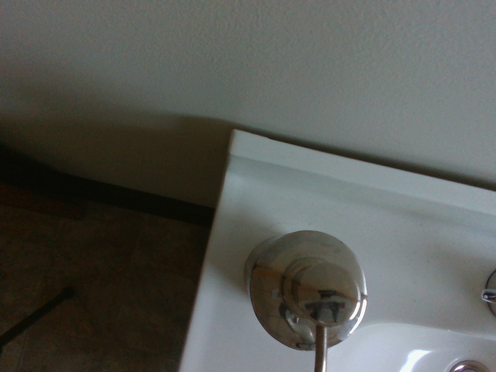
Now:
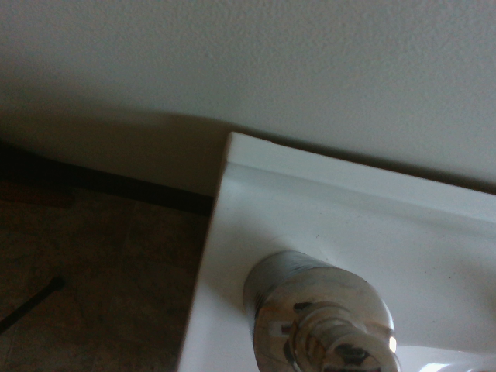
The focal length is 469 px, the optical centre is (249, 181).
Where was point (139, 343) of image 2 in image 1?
[146, 352]
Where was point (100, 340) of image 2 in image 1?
[108, 348]
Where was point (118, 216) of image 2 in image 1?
[127, 228]
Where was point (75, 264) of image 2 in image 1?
[86, 274]
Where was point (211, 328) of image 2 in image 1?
[215, 305]
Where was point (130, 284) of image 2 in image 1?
[138, 293]
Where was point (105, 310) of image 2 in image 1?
[113, 319]
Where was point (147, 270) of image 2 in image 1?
[155, 280]
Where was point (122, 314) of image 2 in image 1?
[129, 323]
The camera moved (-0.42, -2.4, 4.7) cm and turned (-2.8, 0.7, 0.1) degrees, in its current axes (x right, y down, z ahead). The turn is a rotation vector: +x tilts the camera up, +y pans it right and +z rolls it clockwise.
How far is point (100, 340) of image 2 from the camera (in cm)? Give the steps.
Same point in image 1: (108, 348)
Lens distortion: small
With the camera's turn undone = (108, 348) rotated by (2.8, -0.7, -0.1) degrees = (104, 323)
Parallax in y = 323 - 340 = -17 px
Pixels from centre = 323 - 181 = 142 px
Depth = (focal length · move down - pixels from centre · move ahead) / parallax = (469 · (-2.4) - 142 · 4.7) / (-17) = (-1125.6 - 667.4) / (-17) = -1793 / (-17) = 105.5 cm
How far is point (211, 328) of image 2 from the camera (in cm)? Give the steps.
Same point in image 1: (215, 305)
Lens distortion: small
With the camera's turn undone = (215, 305) rotated by (2.8, -0.7, -0.1) degrees = (210, 281)
Parallax in y = 281 - 328 = -47 px
Pixels from centre = 281 - 181 = 100 px
Depth = (focal length · move down - pixels from centre · move ahead) / parallax = (469 · (-2.4) - 100 · 4.7) / (-47) = (-1125.6 - 470) / (-47) = -1595.6 / (-47) = 33.9 cm
